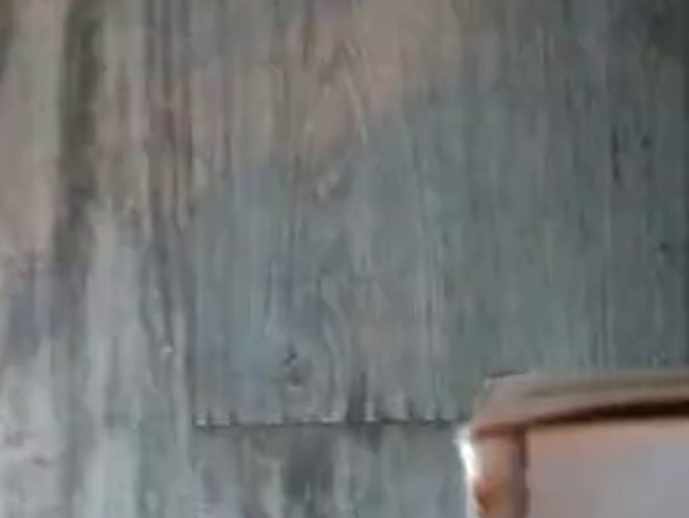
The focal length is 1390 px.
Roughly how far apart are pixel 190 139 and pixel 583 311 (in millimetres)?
137

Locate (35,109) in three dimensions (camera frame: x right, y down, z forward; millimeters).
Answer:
(-98, -47, 467)

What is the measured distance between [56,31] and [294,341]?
4.98 inches

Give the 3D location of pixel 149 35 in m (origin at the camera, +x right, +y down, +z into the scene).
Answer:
(-0.062, -0.071, 0.464)

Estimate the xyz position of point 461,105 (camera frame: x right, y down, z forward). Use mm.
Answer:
(37, -49, 448)

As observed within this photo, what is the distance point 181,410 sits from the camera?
0.449m

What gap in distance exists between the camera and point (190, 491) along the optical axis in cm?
44.6

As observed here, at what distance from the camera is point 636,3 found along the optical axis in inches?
17.50

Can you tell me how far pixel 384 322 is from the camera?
44.4cm

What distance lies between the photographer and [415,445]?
43.8cm

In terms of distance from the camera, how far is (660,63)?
44.1 cm

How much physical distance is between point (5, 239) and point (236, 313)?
0.078m

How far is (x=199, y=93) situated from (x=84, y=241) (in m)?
0.060

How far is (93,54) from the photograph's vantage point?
0.466m

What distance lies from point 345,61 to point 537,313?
0.102 metres

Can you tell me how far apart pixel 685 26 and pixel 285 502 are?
198 millimetres

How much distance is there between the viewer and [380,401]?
0.441 meters

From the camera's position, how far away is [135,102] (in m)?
0.463
